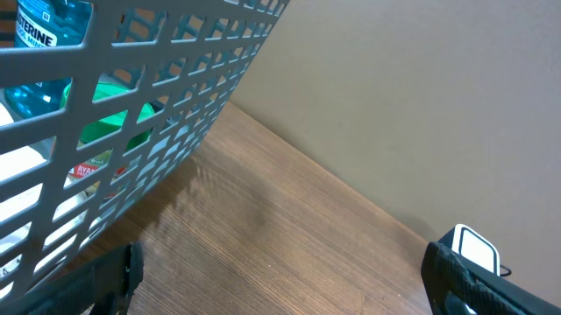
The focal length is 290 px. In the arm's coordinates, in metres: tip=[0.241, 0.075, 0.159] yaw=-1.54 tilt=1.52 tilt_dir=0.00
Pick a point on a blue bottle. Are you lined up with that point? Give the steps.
Blue bottle: at (51, 22)
Spot straight below the gripper: below the picture
Error right in the picture ≈ -0.201 m
Error up in the picture ≈ 0.203 m
Picture right, in the arm's axes = (cos(yaw), sin(yaw)) = (cos(-1.54), sin(-1.54)) = (0.031, -1.000)
Picture up, in the arm's axes = (-sin(yaw), cos(yaw)) = (1.000, 0.031)
Move = error right · picture right + error up · picture up = -0.201 · (0.031, -1.000) + 0.203 · (1.000, 0.031) = (0.197, 0.207) m
Target = tip + move = (0.241, 0.075) + (0.197, 0.207) = (0.438, 0.282) m
Distance to move = √(0.197² + 0.207²) = 0.286 m
Lined up (within 0.02 m)? 0.286 ≥ 0.02, so no
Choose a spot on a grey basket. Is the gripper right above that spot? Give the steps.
Grey basket: at (176, 52)
Spot straight below the gripper: below the picture
Error right in the picture ≈ -0.070 m
Error up in the picture ≈ 0.077 m
Picture right, in the arm's axes = (cos(yaw), sin(yaw)) = (cos(-1.54), sin(-1.54)) = (0.031, -1.000)
Picture up, in the arm's axes = (-sin(yaw), cos(yaw)) = (1.000, 0.031)
Move = error right · picture right + error up · picture up = -0.070 · (0.031, -1.000) + 0.077 · (1.000, 0.031) = (0.075, 0.072) m
Target = tip + move = (0.241, 0.075) + (0.075, 0.072) = (0.316, 0.147) m
Distance to move = √(0.075² + 0.072²) = 0.104 m
Lined up (within 0.02 m)? 0.104 ≥ 0.02, so no
